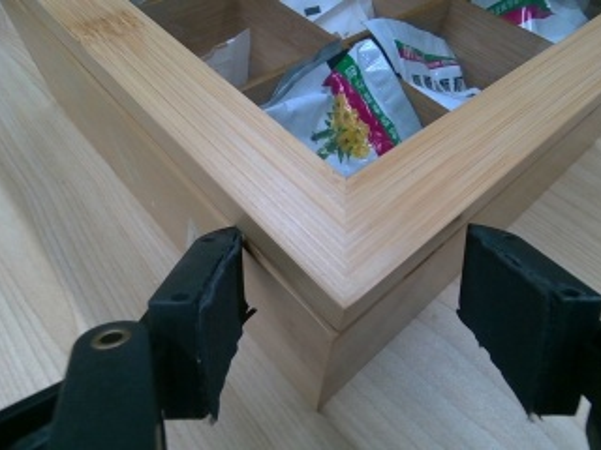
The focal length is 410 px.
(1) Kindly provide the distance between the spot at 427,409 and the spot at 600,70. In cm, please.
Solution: 13.1 cm
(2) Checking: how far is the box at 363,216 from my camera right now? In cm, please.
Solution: 8.9 cm
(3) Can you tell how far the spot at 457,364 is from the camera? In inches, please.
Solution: 6.3 in
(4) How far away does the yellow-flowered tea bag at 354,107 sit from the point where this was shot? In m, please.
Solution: 0.137 m
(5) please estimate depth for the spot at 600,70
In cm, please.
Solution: 12.8 cm
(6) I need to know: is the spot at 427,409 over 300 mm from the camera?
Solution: no
